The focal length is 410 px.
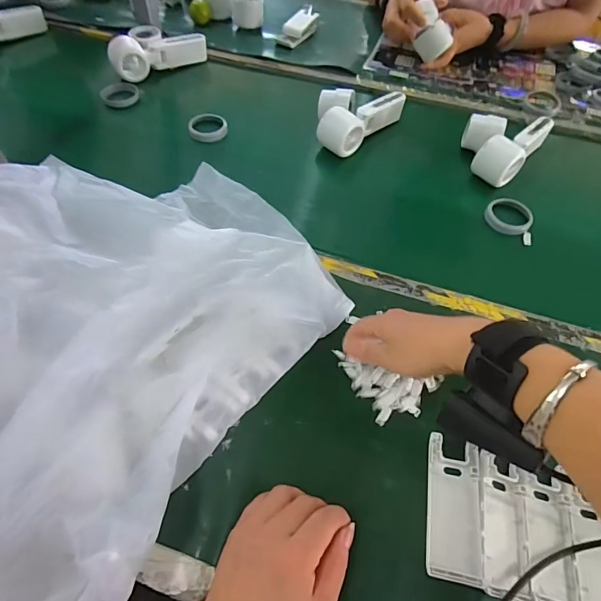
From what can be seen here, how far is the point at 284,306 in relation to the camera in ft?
1.297

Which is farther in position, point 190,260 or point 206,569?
point 190,260

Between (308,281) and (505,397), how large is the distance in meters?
0.209

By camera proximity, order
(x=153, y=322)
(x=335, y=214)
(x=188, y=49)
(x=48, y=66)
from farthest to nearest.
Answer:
(x=48, y=66) > (x=188, y=49) > (x=335, y=214) > (x=153, y=322)

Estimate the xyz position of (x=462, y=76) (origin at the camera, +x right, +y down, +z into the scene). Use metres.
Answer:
(0.302, -0.417, 0.767)

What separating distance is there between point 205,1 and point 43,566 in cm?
94.7

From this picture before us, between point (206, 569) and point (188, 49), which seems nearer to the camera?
point (206, 569)

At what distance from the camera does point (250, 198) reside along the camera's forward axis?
50.8 centimetres

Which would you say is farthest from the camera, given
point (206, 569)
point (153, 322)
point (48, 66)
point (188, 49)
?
point (48, 66)

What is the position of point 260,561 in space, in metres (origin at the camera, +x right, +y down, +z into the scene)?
(-0.026, 0.166, 0.261)

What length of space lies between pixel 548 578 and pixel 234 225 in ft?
1.492

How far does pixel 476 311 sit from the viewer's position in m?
0.460

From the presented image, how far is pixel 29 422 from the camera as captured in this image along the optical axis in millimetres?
311

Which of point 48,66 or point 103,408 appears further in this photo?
point 48,66

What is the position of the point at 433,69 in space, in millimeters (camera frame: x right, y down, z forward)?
(254, -441, 785)

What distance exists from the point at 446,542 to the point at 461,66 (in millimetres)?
828

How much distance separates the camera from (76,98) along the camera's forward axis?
1.076 meters

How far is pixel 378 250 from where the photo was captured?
1.880ft

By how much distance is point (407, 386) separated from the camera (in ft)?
1.277

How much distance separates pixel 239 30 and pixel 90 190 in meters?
0.604

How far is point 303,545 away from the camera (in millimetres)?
264

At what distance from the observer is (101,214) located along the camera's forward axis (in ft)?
1.458

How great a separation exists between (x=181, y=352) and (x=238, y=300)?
0.071 metres
